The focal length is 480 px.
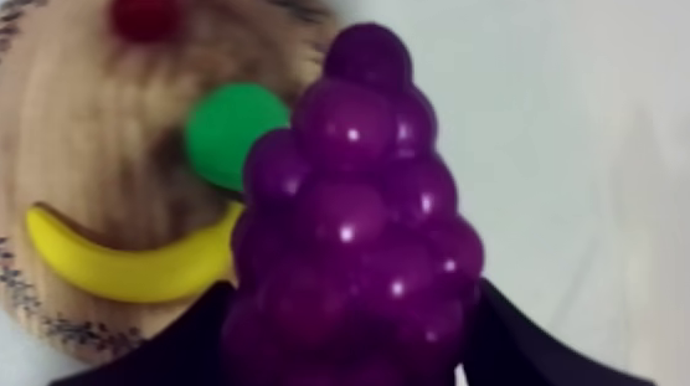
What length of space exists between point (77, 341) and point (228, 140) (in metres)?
0.176

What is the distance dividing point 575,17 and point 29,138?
467 millimetres

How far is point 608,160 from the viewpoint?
426mm

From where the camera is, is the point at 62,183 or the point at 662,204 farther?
the point at 662,204

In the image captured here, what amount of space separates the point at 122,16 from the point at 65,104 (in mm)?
72

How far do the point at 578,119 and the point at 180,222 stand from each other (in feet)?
1.158

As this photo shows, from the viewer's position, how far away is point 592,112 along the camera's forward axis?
41.4 centimetres

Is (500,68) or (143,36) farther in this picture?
(500,68)

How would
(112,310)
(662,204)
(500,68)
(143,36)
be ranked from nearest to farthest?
(143,36)
(112,310)
(500,68)
(662,204)

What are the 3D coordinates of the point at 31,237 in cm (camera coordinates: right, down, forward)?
(-20.2, 2.9, 26.3)

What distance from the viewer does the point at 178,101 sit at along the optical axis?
0.302 metres

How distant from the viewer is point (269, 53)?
0.318 metres

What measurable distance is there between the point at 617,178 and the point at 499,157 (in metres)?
0.155

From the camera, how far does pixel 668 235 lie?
1.348 feet

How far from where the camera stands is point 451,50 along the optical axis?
1.185 feet

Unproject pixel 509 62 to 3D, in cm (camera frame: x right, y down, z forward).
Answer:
(13.8, -11.0, 38.0)

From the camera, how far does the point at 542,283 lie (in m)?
0.411

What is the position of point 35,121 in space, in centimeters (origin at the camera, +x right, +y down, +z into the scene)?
(-20.5, -4.7, 26.9)

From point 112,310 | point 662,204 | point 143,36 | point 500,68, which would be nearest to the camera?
point 143,36

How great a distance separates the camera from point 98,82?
0.283m

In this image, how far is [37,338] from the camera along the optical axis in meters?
0.277

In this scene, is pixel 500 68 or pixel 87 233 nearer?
pixel 87 233

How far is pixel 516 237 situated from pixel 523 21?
18.9 centimetres
